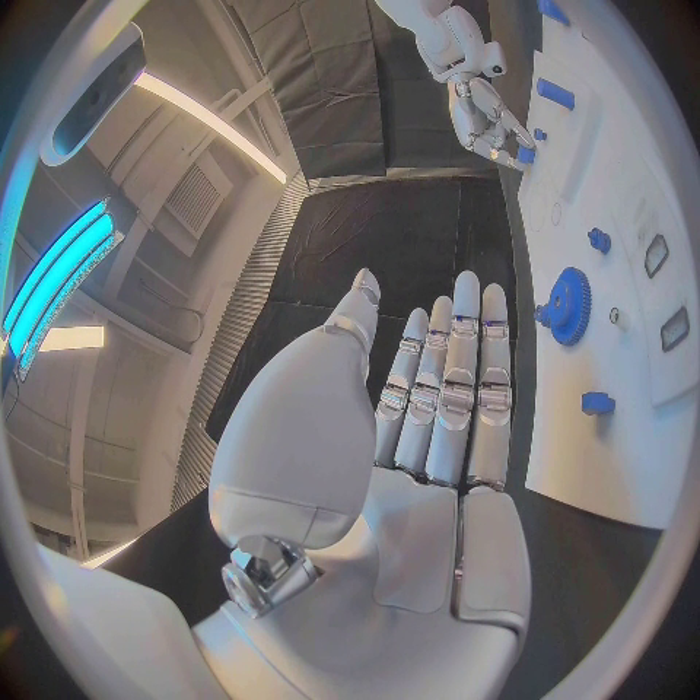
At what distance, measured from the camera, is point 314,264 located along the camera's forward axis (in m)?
1.046

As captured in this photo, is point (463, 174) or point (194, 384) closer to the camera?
point (463, 174)

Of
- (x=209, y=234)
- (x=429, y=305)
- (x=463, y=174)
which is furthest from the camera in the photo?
(x=209, y=234)

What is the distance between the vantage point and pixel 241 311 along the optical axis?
1308 millimetres

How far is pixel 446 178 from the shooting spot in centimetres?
93.0

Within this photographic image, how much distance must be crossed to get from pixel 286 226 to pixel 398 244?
963 millimetres

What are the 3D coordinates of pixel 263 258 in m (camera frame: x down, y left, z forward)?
(-0.575, 0.697, 1.381)

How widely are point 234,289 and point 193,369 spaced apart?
0.689 m

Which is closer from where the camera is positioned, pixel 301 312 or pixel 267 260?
pixel 301 312

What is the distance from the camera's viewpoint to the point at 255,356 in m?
1.023

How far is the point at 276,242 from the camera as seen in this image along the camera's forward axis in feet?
4.508

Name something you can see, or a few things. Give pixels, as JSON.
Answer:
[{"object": "gear", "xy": [566, 305]}]

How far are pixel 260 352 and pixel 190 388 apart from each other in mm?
982

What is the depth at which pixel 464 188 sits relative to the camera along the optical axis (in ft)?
2.850

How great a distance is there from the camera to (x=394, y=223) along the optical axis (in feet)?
3.068

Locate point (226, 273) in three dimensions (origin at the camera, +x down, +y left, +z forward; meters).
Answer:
(-0.600, 1.214, 1.624)

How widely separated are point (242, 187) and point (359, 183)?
1769 mm

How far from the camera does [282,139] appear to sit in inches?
78.78
